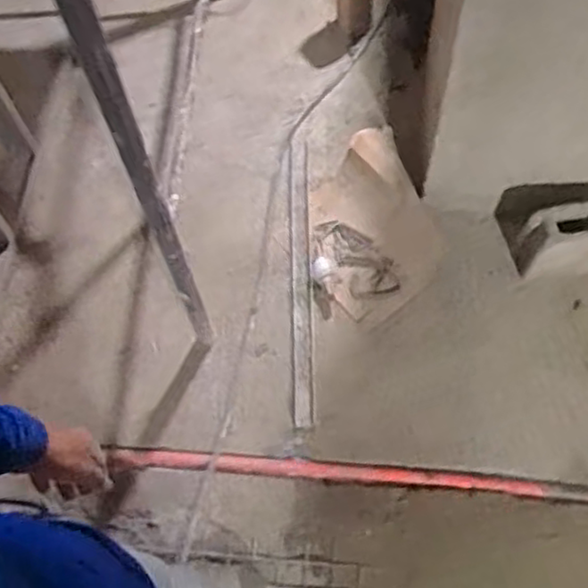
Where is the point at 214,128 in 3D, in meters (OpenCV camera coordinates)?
(-0.218, -0.453, 1.951)

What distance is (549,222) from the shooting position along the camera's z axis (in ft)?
5.186

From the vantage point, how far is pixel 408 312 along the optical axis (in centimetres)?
172.4

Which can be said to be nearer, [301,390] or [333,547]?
[333,547]

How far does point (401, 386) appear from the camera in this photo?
1.648 metres

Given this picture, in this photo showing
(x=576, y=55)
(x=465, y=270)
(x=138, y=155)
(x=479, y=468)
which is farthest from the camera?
(x=465, y=270)

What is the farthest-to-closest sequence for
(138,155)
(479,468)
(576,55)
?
(479,468), (576,55), (138,155)

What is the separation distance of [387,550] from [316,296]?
0.607 metres

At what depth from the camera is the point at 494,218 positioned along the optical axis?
172.9 cm

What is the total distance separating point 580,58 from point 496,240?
1.566 feet

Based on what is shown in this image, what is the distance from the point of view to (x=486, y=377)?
5.359ft

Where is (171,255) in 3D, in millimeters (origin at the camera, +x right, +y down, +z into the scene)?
(-221, -69, 1287)

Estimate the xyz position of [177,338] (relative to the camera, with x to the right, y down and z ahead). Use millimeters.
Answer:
(-282, 107, 1717)

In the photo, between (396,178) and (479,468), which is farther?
(396,178)

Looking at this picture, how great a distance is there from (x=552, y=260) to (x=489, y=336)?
0.229 m

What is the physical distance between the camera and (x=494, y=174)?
1717 millimetres

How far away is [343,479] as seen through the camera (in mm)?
1577

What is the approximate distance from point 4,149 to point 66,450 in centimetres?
113.9

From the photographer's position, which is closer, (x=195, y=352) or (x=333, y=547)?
(x=333, y=547)

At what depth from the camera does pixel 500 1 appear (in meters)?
1.251

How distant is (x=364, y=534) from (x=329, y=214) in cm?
79.6

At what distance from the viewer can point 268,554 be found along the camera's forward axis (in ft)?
4.918

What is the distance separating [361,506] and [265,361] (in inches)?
15.49
